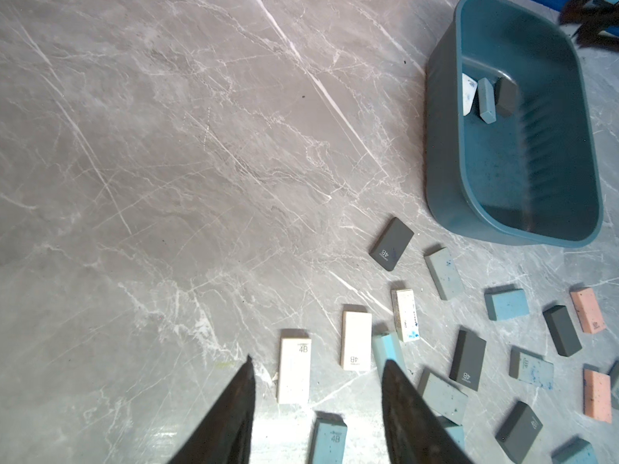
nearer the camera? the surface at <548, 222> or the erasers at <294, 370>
The erasers at <294, 370>.
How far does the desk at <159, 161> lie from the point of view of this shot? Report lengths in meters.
0.225 m.
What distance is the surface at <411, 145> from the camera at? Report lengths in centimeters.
28.3 cm.
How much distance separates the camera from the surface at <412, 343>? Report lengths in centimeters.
24.3 cm.
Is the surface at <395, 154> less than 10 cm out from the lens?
No.
